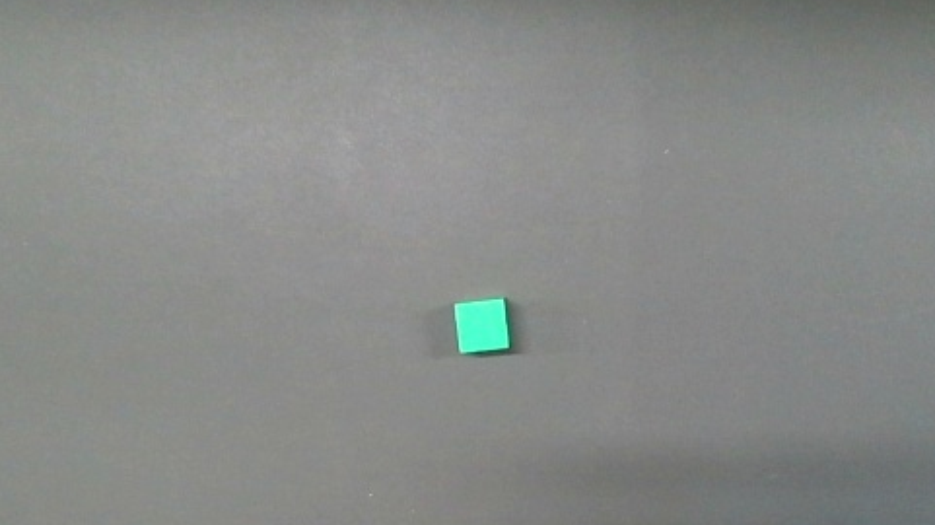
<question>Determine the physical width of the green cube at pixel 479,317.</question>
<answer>35 mm</answer>
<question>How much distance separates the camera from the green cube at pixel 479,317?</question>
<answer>541 mm</answer>
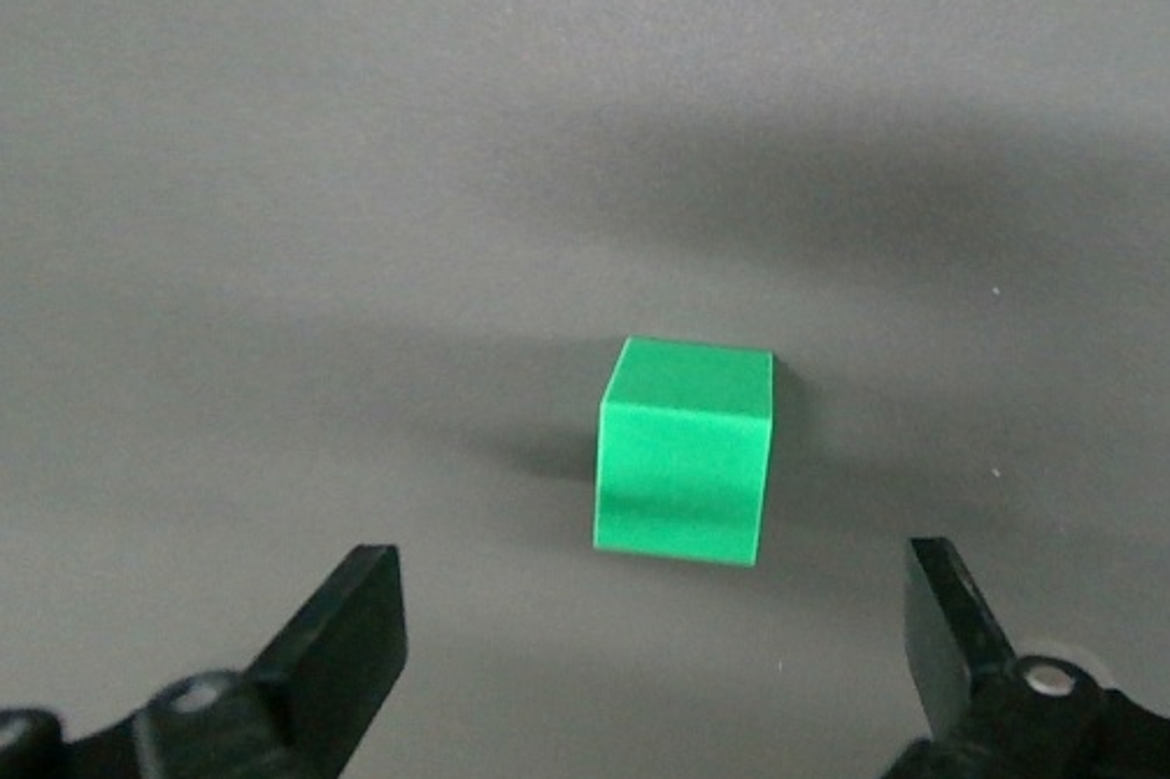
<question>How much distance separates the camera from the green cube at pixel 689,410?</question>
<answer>180 mm</answer>
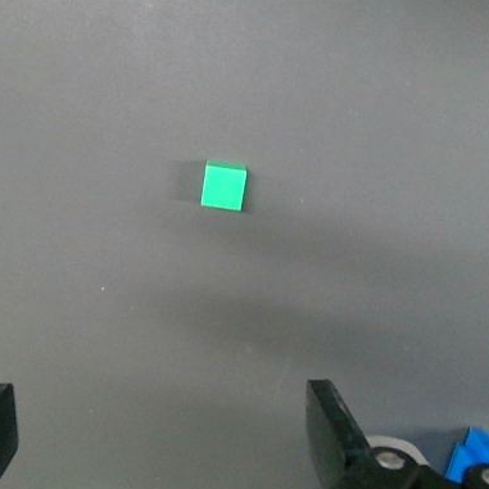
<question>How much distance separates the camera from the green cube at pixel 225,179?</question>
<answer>434 mm</answer>
